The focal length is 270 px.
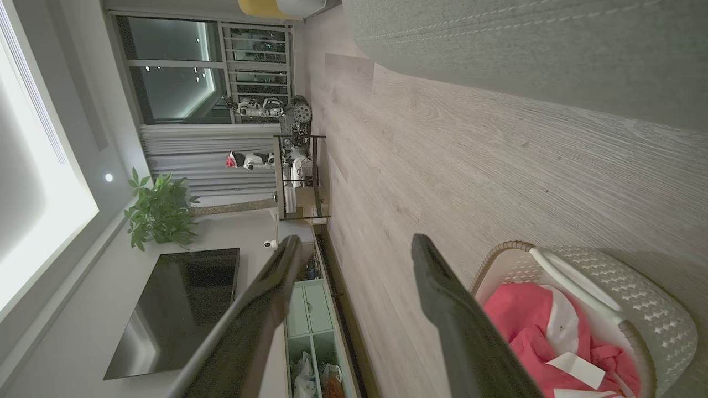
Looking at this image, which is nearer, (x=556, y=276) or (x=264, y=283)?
(x=264, y=283)

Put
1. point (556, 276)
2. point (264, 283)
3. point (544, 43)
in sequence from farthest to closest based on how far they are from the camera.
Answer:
point (556, 276)
point (544, 43)
point (264, 283)

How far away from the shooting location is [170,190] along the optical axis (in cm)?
346.9

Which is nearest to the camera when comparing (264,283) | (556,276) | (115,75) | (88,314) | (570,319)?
(264,283)

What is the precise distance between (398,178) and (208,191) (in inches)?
142.24

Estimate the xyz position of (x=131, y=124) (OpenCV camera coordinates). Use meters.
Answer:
(-2.672, -0.907, 3.279)

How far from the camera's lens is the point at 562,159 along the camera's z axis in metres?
0.457

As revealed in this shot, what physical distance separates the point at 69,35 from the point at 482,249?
422.6cm

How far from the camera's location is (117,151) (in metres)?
3.391

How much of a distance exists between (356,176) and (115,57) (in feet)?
10.686

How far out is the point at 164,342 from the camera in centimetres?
197.2

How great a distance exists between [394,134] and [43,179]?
3.378 metres

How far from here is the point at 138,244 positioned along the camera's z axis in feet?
9.926

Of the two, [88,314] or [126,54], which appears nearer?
[88,314]

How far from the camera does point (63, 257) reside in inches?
100.41

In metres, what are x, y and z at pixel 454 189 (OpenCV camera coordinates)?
(0.272, -0.026, 0.745)

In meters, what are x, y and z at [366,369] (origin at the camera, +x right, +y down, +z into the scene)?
(0.087, 1.164, 1.886)

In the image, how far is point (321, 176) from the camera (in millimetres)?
2954

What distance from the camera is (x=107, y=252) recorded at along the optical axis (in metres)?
2.928

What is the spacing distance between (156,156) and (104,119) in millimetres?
671

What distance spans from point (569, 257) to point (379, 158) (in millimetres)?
957

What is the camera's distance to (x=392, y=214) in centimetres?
116.8
